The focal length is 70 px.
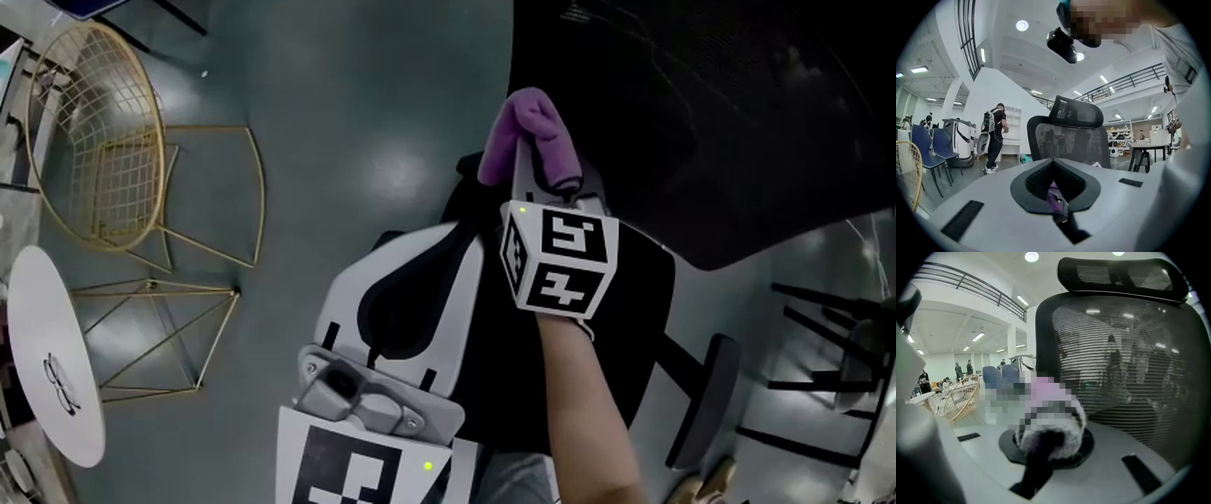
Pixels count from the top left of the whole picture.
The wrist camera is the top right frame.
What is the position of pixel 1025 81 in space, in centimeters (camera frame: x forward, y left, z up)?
(605.5, 254.6, 388.2)

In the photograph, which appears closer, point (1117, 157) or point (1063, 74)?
point (1117, 157)

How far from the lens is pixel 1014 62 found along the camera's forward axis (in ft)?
13.654

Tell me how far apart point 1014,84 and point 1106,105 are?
13.963 feet

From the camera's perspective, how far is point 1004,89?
2450mm

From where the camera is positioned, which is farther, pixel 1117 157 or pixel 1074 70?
pixel 1074 70

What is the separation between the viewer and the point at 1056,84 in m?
6.524

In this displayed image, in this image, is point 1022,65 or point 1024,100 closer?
point 1024,100

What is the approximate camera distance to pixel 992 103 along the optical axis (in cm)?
216.4

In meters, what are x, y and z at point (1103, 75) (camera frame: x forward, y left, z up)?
(4.093, -3.608, 3.411)

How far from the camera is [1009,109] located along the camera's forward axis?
8.016 feet

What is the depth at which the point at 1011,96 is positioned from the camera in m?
2.601

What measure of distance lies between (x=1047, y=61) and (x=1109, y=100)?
15.356ft

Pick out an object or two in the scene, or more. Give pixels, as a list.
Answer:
- small purple scrap (1056,197)
- person (997,137)

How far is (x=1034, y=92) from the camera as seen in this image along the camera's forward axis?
7.570 meters

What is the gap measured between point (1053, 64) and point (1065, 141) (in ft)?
19.658

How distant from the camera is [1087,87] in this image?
5.846 meters

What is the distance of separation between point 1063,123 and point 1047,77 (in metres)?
6.677
